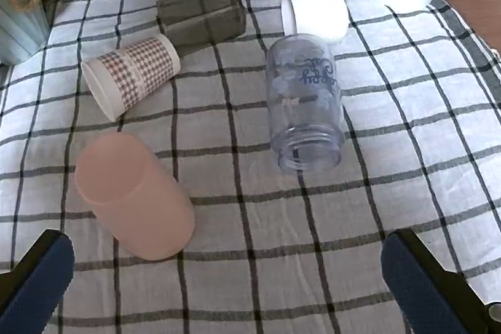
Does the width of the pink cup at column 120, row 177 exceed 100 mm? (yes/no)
no
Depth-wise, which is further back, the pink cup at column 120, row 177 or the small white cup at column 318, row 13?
The small white cup is deeper.
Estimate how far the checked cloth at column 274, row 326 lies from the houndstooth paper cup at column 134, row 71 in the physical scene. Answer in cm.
My estimate is 27.2 cm.
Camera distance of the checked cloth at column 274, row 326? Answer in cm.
About 26.5 cm.
